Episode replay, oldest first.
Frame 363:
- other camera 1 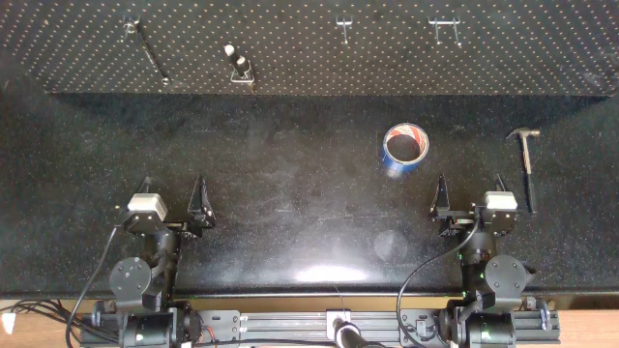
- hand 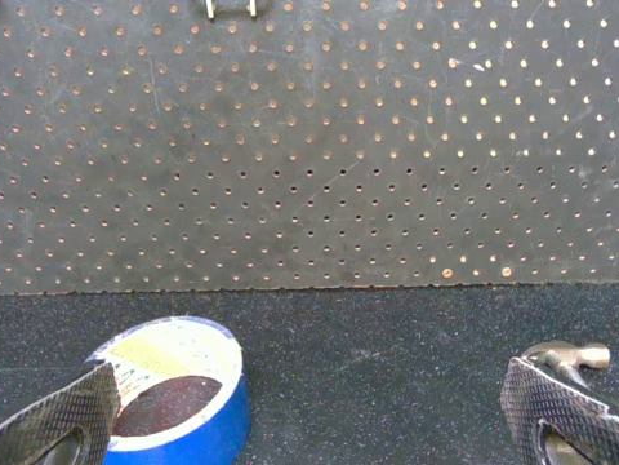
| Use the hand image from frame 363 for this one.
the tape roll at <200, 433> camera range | 20.5 centimeters |
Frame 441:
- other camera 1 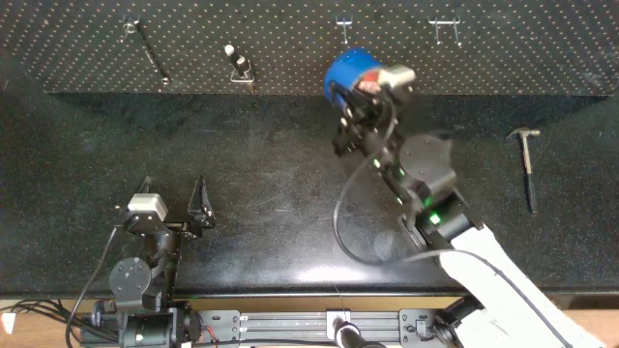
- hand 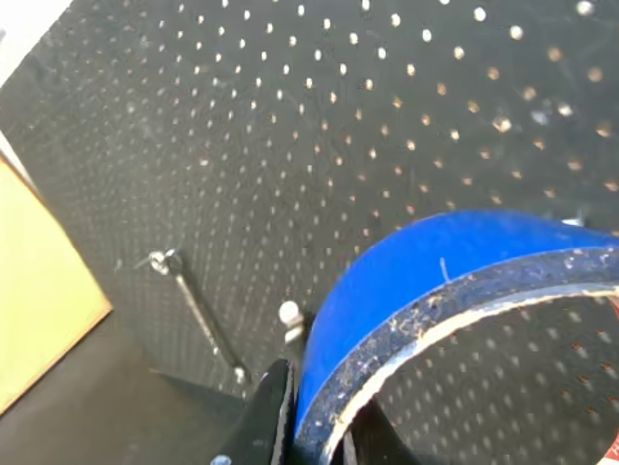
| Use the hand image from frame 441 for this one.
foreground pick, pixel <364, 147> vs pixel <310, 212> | pixel <364, 147> |
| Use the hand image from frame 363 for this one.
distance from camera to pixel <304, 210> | 33.5 centimeters |
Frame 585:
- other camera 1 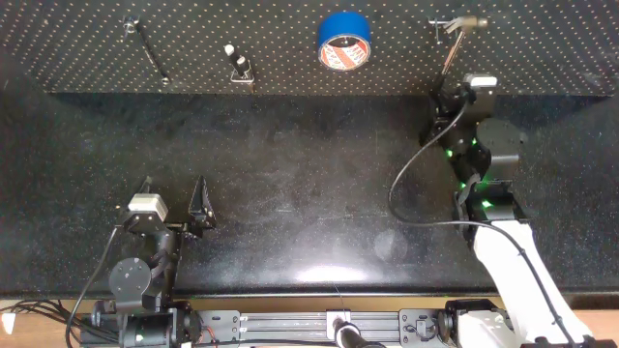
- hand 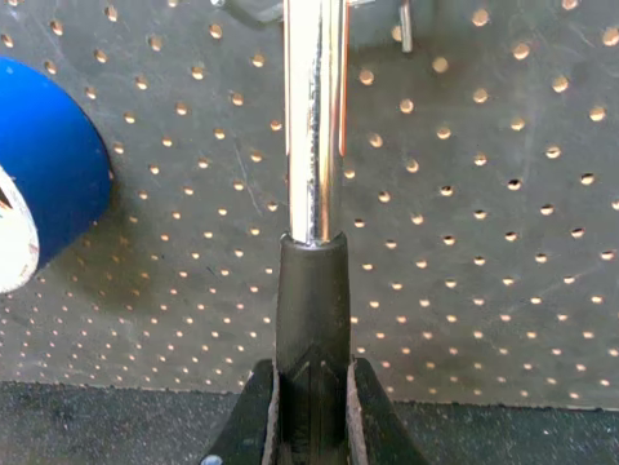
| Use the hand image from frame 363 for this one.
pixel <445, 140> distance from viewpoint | 31.3 centimeters |
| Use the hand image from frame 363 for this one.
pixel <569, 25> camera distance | 28.3 centimeters |
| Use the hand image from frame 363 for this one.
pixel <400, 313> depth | 33.4 centimeters |
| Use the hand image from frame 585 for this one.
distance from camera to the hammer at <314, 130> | 7.2 centimeters |
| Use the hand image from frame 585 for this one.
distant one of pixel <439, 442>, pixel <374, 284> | pixel <439, 442> |
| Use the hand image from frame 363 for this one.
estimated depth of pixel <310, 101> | 30.3 centimeters |
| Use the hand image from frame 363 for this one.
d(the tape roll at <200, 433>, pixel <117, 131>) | 22.2 centimeters |
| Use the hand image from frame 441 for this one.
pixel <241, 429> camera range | 6.8 centimeters |
